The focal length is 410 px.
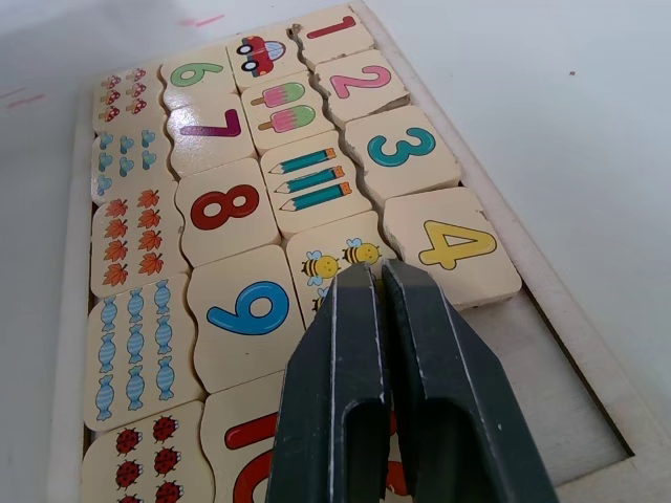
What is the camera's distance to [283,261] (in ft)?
0.369

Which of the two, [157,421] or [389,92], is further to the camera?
[389,92]

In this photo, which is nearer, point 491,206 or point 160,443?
point 160,443

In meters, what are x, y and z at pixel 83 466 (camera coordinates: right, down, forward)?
(-0.057, 0.049, 0.092)

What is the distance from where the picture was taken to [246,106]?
0.490 feet

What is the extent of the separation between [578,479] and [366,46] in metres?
0.153

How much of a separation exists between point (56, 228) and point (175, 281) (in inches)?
2.19

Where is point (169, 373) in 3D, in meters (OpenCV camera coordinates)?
(-0.040, 0.030, 0.100)

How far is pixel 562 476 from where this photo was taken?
0.267 ft

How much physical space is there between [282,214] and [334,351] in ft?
0.206

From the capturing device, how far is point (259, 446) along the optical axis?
0.289 ft

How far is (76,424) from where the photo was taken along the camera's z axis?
0.323 ft

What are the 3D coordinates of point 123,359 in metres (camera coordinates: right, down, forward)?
(-0.054, 0.028, 0.103)

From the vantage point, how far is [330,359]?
6.6 centimetres

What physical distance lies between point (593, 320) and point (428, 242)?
0.043 metres

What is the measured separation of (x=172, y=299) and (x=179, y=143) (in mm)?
61

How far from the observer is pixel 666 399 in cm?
8.7

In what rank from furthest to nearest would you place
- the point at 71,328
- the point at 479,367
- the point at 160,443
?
the point at 71,328, the point at 160,443, the point at 479,367

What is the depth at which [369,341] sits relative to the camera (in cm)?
6.8

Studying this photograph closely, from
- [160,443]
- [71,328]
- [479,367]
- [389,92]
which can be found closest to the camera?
[479,367]

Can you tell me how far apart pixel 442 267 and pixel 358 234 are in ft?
0.083

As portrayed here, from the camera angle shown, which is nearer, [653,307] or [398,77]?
[653,307]

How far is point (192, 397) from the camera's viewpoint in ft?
0.314
